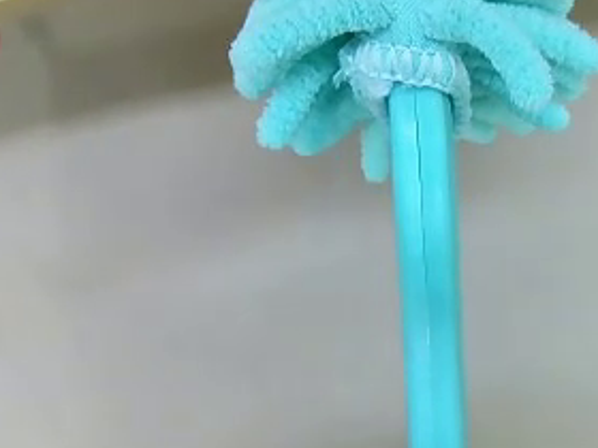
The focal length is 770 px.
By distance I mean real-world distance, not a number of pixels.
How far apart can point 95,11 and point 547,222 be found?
0.798 ft

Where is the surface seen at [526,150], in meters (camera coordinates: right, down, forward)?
(0.100, -0.034, 0.332)

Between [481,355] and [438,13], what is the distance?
0.235 meters

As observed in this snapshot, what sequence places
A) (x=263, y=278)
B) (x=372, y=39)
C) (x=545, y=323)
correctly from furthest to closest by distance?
(x=263, y=278), (x=545, y=323), (x=372, y=39)

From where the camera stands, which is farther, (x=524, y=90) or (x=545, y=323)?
(x=545, y=323)

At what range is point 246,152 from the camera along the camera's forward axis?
35.4cm

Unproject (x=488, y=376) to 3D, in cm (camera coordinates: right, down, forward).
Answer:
(8.2, 6.6, 32.5)

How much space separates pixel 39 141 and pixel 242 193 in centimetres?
11.0

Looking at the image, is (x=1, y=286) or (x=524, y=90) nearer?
(x=524, y=90)

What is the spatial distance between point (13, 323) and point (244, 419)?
126 millimetres

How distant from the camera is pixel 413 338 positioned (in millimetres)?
118

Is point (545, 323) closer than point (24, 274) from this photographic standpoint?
Yes

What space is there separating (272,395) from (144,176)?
118 millimetres

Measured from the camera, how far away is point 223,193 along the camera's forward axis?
1.161 ft

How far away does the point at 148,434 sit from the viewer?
0.348m

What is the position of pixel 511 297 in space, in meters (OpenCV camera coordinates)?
(0.092, 0.031, 0.327)

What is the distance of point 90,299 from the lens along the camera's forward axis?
36.0cm

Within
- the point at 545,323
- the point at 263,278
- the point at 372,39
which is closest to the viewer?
the point at 372,39

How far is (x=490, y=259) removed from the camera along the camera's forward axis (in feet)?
1.083

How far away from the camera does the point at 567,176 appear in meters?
0.328

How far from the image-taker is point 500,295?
0.328 m

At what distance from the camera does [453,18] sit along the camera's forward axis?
0.117 metres
